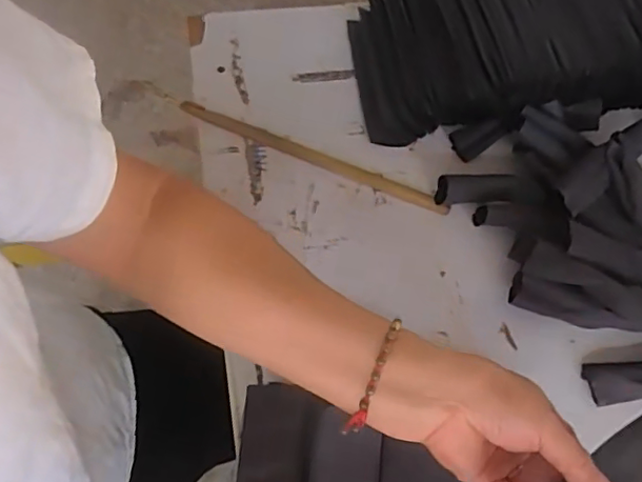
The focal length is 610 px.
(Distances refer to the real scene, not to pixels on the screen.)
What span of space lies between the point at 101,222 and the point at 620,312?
0.407m

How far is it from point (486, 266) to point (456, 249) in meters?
0.031

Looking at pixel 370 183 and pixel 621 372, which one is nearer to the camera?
pixel 621 372

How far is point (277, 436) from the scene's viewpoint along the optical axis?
1.377 feet

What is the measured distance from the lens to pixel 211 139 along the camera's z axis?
0.583 m

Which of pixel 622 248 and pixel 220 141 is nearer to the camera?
pixel 622 248

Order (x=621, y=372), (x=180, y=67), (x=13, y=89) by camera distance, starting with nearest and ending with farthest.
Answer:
(x=13, y=89) < (x=621, y=372) < (x=180, y=67)

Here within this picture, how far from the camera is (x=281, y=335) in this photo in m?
0.357

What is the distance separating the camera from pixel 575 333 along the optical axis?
0.529m

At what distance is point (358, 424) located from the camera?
35.9 cm

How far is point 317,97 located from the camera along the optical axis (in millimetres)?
617

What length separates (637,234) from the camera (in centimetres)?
53.0

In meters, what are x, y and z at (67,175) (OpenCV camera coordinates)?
(-0.128, -0.033, 0.309)

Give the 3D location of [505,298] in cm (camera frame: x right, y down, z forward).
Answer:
(16.5, 5.2, 53.9)

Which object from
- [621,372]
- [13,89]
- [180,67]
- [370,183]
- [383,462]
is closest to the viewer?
[13,89]

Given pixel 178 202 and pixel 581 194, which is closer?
pixel 178 202

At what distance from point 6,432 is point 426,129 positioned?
1.503 ft

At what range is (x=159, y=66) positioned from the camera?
65.50 inches

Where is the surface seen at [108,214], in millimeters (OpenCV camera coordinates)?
(-127, -16, 365)

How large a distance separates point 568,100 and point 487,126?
76mm

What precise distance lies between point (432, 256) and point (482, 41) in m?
0.198

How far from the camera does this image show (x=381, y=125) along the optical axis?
600mm

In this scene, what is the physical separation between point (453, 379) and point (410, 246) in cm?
21.9
